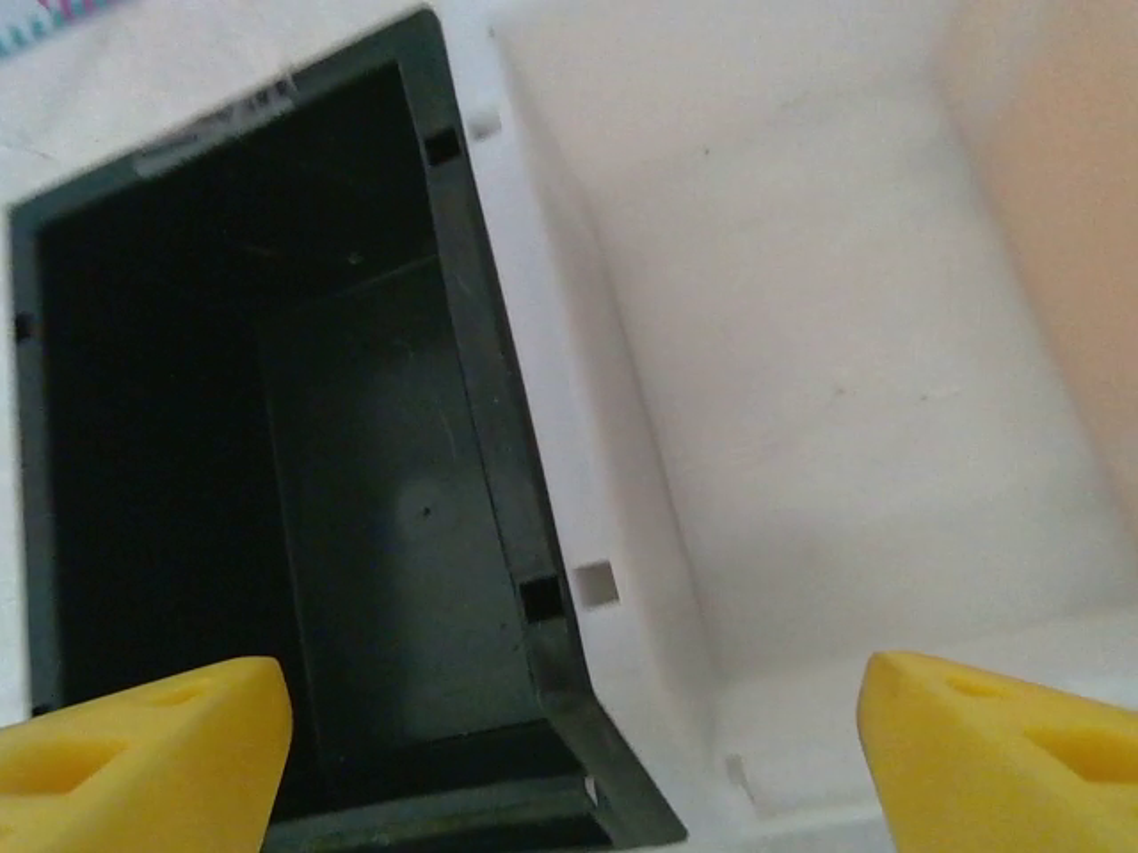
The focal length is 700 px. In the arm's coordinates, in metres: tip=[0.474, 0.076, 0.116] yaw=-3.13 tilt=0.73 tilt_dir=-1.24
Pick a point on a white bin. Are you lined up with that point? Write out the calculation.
White bin: pixel (815, 445)
Spot straight below the gripper: (604, 674)
Gap right in the picture ≈ 0.040 m
Gap up in the picture ≈ 0.049 m
Picture right, in the arm's axes = (cos(yaw), sin(yaw)) = (cos(-3.13), sin(-3.13)) = (-1.000, -0.012)
Picture up, in the arm's axes = (-sin(yaw), cos(yaw)) = (0.012, -1.000)
Move = gap right * picture right + gap up * picture up = 0.040 * (-1.000, -0.012) + 0.049 * (0.012, -1.000) = (-0.039, -0.049) m
Goal = tip + move = (0.474, 0.076) + (-0.039, -0.049) = (0.435, 0.027) m
Distance to move = sqrt((-0.039)^2 + (-0.049)^2) = 0.063 m
Lined up (within 0.02 m)? 0.063 >= 0.02, so no
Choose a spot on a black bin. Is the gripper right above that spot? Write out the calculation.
Black bin: pixel (281, 462)
Spot straight below the gripper: (604, 674)
Gap right in the picture ≈ -0.123 m
Gap up in the picture ≈ 0.054 m
Picture right, in the arm's axes = (cos(yaw), sin(yaw)) = (cos(-3.13), sin(-3.13)) = (-1.000, -0.012)
Picture up, in the arm's axes = (-sin(yaw), cos(yaw)) = (0.012, -1.000)
Move = gap right * picture right + gap up * picture up = -0.123 * (-1.000, -0.012) + 0.054 * (0.012, -1.000) = (0.124, -0.053) m
Goal = tip + move = (0.474, 0.076) + (0.124, -0.053) = (0.598, 0.023) m
Distance to move = sqrt(0.124^2 + (-0.053)^2) = 0.135 m
Lined up (within 0.02 m)? 0.135 >= 0.02, so no
